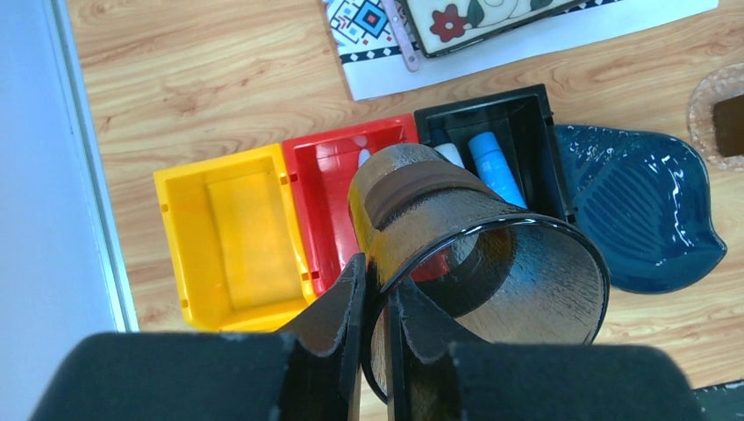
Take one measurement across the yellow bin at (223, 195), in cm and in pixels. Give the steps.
Actual span ~ 11.7 cm
Edges: (172, 259), (298, 231)
Span in the image = sqrt((298 - 172)**2 + (259 - 231)**2) = 129 px
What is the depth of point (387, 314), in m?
0.091
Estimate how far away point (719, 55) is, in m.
0.408
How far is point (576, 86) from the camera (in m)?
0.411
